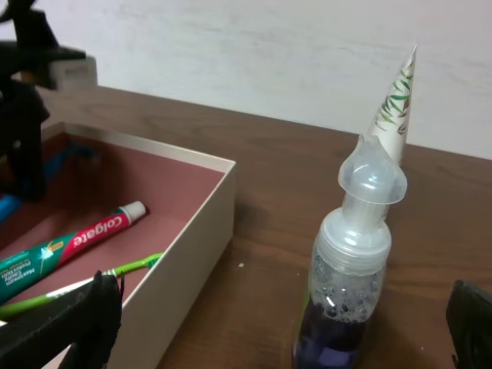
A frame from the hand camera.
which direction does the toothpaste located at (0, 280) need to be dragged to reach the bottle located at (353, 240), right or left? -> right
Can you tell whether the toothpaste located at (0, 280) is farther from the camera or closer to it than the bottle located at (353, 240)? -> farther
